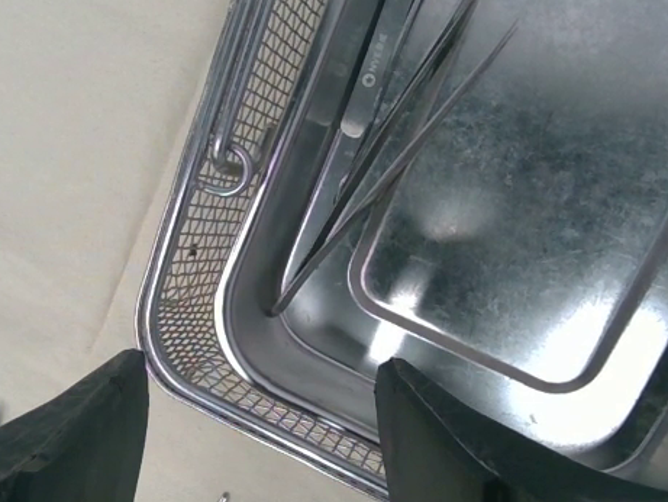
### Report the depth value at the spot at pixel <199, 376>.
19.5 centimeters.

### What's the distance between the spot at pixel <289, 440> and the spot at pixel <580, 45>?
16.0 centimeters.

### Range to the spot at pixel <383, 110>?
23.5 centimeters.

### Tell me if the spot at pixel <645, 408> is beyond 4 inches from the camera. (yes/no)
Yes.

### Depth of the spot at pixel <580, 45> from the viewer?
22.0 centimeters.

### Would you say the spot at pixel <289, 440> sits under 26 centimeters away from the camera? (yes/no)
Yes.

